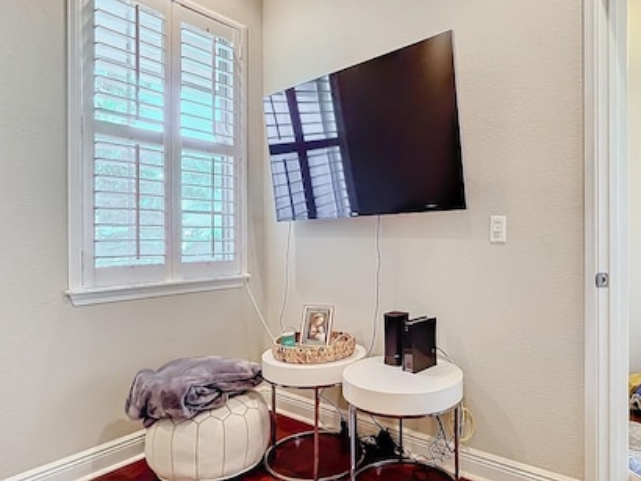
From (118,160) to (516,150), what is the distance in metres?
1.86

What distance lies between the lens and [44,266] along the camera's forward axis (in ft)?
6.91

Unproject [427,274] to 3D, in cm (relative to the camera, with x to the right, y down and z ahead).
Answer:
(53, 16, 206)

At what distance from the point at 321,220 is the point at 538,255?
1253 millimetres

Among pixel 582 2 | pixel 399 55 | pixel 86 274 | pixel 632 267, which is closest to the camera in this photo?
pixel 582 2

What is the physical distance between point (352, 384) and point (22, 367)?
139 centimetres

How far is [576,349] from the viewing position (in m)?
1.58

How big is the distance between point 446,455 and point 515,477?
1.07ft

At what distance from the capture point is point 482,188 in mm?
1848

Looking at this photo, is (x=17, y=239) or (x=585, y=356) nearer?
(x=585, y=356)

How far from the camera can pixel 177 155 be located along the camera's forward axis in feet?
8.10

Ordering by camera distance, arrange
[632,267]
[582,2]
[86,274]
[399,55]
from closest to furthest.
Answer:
1. [582,2]
2. [399,55]
3. [86,274]
4. [632,267]

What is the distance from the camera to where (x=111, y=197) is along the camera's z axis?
7.38 feet

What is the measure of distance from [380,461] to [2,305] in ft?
5.78

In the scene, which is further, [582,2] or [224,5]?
[224,5]

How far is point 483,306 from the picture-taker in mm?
1855

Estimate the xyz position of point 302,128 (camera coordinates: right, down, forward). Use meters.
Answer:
(-0.08, -0.60, 2.34)

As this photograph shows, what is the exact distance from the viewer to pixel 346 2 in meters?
2.38

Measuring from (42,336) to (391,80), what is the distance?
188 cm

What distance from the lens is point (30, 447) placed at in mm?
2074

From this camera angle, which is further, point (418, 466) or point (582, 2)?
point (418, 466)

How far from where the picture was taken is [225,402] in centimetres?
209

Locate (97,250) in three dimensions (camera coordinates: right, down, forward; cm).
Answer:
(-101, 4, 223)
